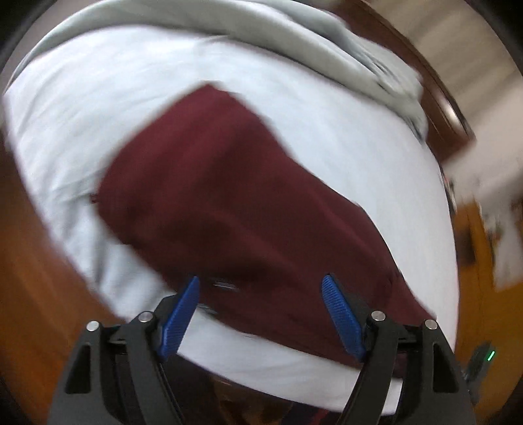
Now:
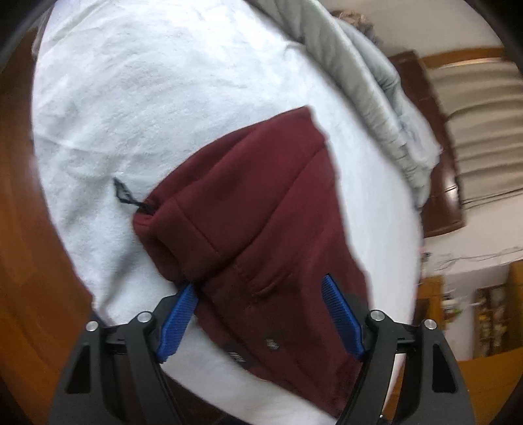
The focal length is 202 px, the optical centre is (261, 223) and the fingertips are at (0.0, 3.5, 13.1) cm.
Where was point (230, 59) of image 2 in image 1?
[143, 82]
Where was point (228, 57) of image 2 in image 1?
[140, 81]
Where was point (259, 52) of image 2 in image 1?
[171, 63]
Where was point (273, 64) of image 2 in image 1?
[188, 65]
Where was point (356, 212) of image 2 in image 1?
[329, 155]
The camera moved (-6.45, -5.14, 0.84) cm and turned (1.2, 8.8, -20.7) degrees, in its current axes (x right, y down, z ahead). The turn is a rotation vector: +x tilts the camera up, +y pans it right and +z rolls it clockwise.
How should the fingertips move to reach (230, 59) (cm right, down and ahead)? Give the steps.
Match in image 1: (143, 82)
Lens distortion: too large to triangulate
Depth ≈ 14.1 cm
Right of the camera ≈ -2.9 cm
Down from the camera ≈ -15.3 cm
From the fingertips = (right, down, depth) − fingertips = (-2.9, -15.3, 14.1) − (0.0, 3.5, 13.1) = (-2.9, -18.8, 1.0) cm
Would closing now pinch that exact spot? no
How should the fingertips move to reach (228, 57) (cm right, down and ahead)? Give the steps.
Match in image 1: (140, 81)
Lens distortion: too large to triangulate
Depth ≈ 14.0 cm
Right of the camera ≈ -3.1 cm
Down from the camera ≈ -15.7 cm
From the fingertips = (right, down, depth) − fingertips = (-3.1, -15.7, 14.0) − (0.0, 3.5, 13.1) = (-3.1, -19.2, 0.9) cm
Would closing now pinch that exact spot? no
